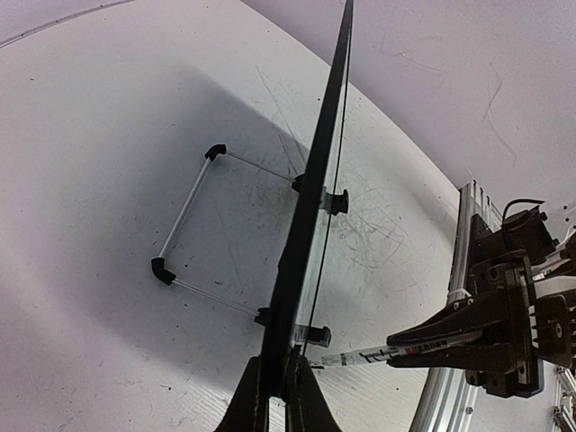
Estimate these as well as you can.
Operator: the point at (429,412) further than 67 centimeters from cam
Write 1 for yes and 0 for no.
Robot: 0
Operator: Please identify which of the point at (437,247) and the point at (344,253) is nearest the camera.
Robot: The point at (344,253) is in front.
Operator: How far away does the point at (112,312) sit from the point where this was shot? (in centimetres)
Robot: It's 20.9 centimeters away.
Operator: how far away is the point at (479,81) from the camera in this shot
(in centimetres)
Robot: Roughly 45.9 centimeters from the viewpoint.
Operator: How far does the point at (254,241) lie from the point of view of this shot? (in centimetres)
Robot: It's 30.1 centimeters away.
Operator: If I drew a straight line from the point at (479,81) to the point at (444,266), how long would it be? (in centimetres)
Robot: Best guess: 35.3 centimeters.
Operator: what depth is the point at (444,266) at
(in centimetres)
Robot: About 43.0 centimeters from the camera.
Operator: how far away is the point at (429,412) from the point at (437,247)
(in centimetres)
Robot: Around 25.6 centimeters, point to point.
